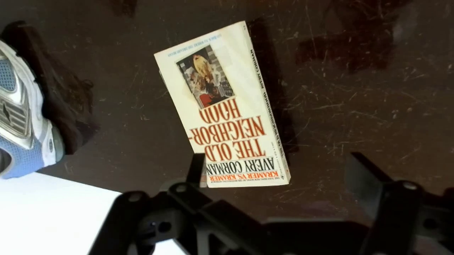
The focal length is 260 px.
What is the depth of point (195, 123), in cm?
30.6
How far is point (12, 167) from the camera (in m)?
0.446
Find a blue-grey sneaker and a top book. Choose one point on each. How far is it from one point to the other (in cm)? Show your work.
Blue-grey sneaker: pixel (32, 148), depth ≈ 46.2 cm
Top book: pixel (208, 66), depth ≈ 27.0 cm
Difference across the image ≈ 34.2 cm
Depth difference = 46.2 - 27.0 = 19.2 cm
Distance = sqrt(difference across the image^2 + depth difference^2) = sqrt(34.2^2 + 19.2^2) = 39.2 cm
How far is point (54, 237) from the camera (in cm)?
73.4
